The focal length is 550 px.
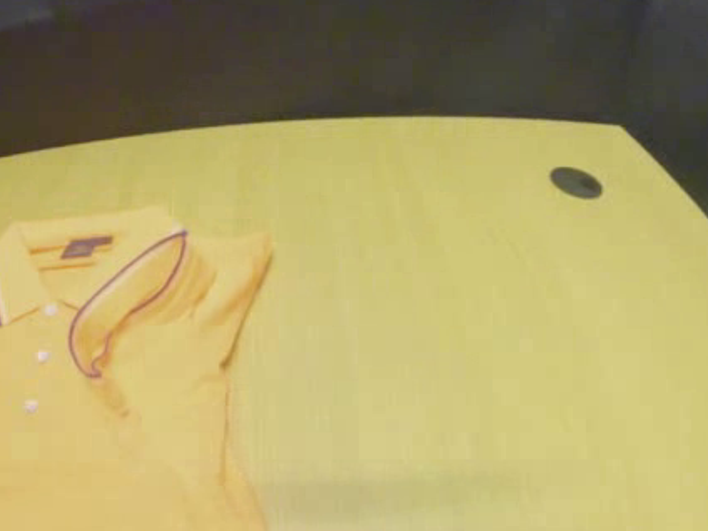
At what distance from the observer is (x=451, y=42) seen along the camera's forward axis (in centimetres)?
55.8

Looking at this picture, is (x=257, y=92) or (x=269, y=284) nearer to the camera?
(x=269, y=284)

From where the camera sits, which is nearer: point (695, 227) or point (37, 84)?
point (695, 227)

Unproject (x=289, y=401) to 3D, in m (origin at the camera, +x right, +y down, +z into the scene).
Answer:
(-0.038, 0.094, 0.317)

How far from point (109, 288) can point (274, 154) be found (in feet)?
0.916

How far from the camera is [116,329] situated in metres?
0.325

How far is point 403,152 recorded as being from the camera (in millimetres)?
555

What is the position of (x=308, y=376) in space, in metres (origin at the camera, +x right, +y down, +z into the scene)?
(-0.028, 0.080, 0.332)

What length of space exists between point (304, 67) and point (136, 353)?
0.412m

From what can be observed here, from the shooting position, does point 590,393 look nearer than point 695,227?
Yes

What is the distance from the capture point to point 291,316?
373mm

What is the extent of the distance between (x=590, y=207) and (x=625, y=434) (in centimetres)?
26.9

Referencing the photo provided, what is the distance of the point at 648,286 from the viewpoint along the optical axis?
15.92 inches

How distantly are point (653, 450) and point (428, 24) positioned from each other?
0.510 meters

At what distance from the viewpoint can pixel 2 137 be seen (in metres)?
0.564

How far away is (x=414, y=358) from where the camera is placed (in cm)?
34.6

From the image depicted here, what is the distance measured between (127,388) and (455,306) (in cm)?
23.4

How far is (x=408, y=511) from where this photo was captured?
0.861 ft

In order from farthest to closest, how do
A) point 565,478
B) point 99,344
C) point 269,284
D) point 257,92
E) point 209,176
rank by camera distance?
point 257,92 → point 209,176 → point 269,284 → point 99,344 → point 565,478

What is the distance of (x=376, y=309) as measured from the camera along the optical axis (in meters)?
0.379

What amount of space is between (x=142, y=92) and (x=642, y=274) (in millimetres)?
558

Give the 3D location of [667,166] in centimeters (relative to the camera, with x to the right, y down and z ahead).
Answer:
(44.7, -17.1, 66.0)

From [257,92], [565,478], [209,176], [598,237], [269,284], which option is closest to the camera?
[565,478]
